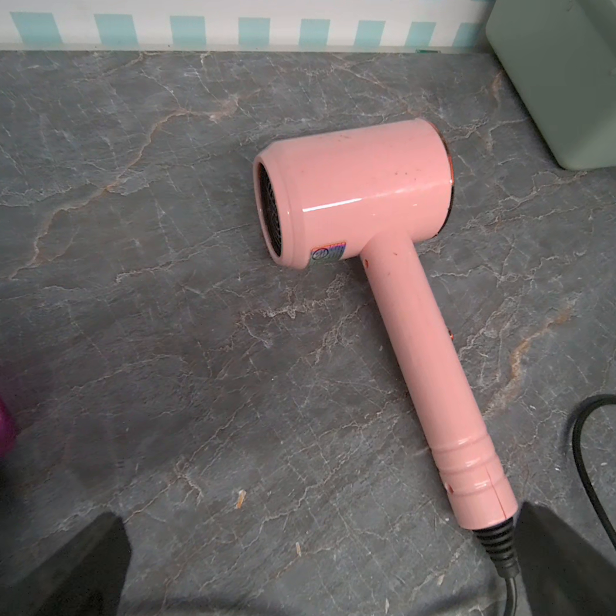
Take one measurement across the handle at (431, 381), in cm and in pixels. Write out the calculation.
True size ≈ 3.3 cm
Edges: (409, 390), (462, 369)
Apparent size = √((462 − 409)² + (390 − 369)²) = 57 px
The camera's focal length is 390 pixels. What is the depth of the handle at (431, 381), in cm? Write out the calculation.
Depth = focal length × true size ÷ apparent size = 390 × 3.3 ÷ 57 = 22.6 cm
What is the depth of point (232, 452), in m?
0.221
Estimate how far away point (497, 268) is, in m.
0.307
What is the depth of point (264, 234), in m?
0.269
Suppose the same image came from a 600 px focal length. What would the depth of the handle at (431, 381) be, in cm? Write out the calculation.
Depth = focal length × true size ÷ apparent size = 600 × 3.3 ÷ 57 = 34.7 cm
